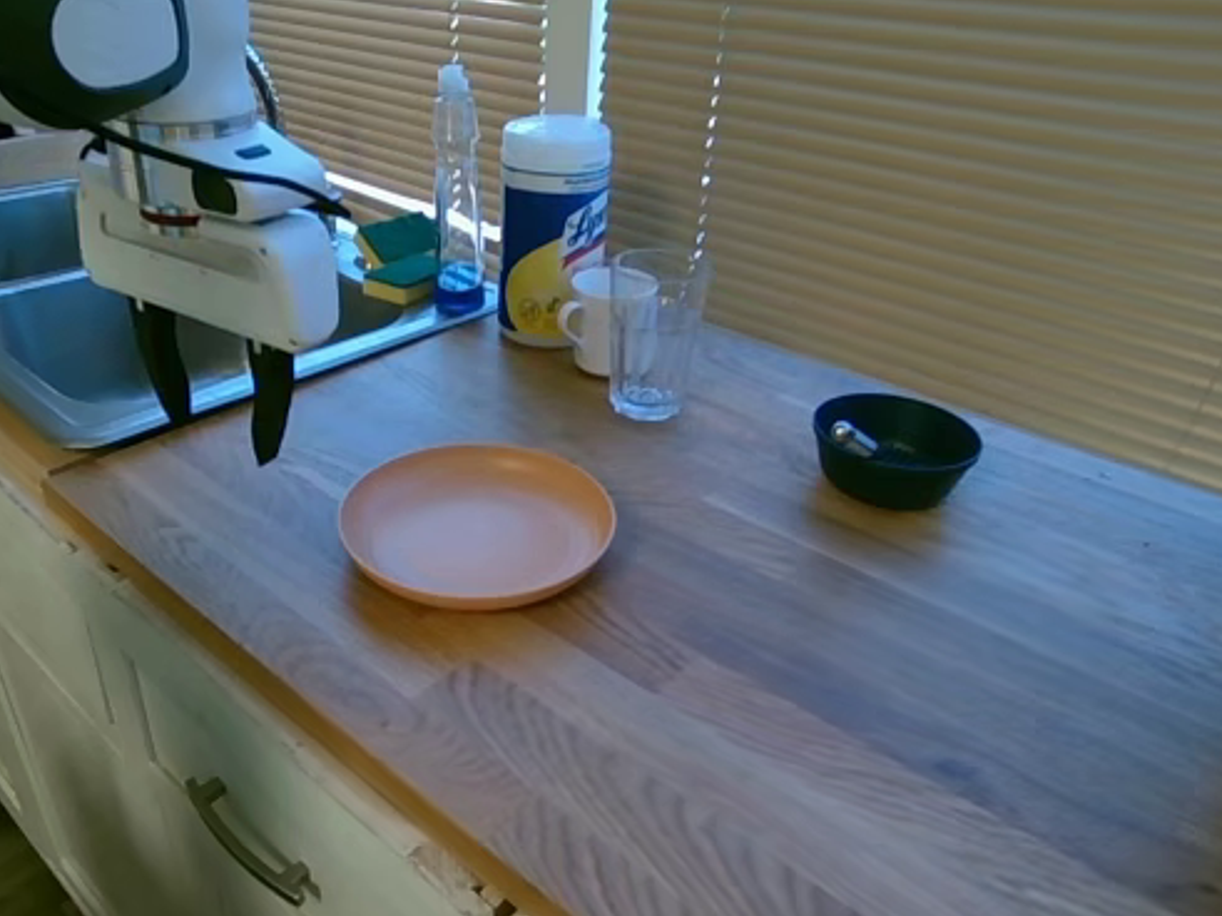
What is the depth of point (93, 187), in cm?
61.5
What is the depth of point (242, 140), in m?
0.55
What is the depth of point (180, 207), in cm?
56.6
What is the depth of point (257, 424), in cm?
63.5
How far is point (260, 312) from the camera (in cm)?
57.6
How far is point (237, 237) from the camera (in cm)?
54.9
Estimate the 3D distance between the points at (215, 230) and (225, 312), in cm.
5.7
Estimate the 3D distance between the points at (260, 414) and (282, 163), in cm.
16.0
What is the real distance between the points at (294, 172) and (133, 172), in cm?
9.1
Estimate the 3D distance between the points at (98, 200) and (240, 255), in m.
0.12
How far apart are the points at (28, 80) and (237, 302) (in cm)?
17.1
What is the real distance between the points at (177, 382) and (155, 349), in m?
0.03
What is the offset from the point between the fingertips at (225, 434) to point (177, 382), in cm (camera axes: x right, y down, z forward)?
-3.4, -3.6, 0.3
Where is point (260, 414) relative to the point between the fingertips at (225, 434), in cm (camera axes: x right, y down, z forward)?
3.5, -1.0, -5.1
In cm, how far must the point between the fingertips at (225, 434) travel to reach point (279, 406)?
6.5
